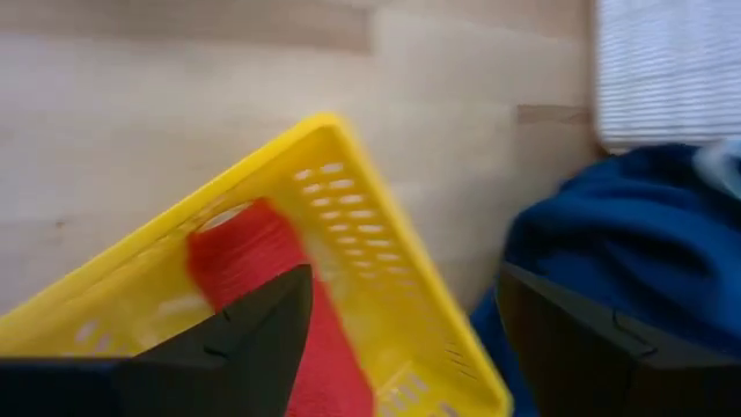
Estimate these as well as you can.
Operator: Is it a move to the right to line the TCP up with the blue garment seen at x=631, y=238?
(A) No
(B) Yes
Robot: (B) Yes
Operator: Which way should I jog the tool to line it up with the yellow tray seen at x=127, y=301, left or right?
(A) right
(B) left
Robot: (B) left
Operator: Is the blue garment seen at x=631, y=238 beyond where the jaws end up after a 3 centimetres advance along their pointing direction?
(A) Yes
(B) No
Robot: (A) Yes
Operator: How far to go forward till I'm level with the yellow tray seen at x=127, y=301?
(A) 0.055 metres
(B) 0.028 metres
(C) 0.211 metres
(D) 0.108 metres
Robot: (B) 0.028 metres
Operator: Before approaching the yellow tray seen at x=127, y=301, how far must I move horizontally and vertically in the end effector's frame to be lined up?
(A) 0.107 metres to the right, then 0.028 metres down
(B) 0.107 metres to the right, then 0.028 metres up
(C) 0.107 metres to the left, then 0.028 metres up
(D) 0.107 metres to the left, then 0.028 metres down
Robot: (D) 0.107 metres to the left, then 0.028 metres down
